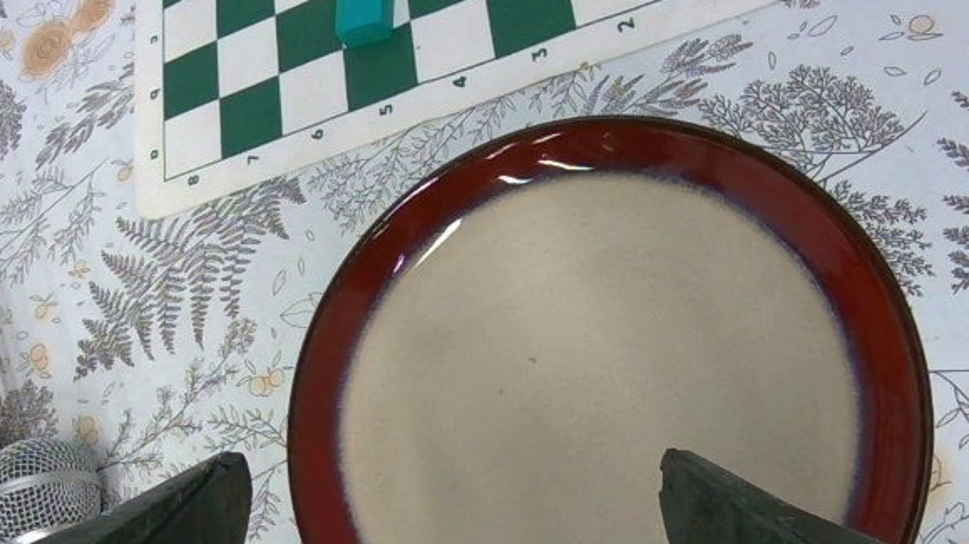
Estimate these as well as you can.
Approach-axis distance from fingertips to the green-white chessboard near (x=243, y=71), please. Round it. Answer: 28 cm
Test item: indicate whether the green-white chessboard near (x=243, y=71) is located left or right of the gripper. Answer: Left
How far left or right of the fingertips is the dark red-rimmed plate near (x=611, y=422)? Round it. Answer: 5 cm to the right
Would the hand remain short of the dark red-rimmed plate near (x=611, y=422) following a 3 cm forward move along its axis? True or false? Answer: True
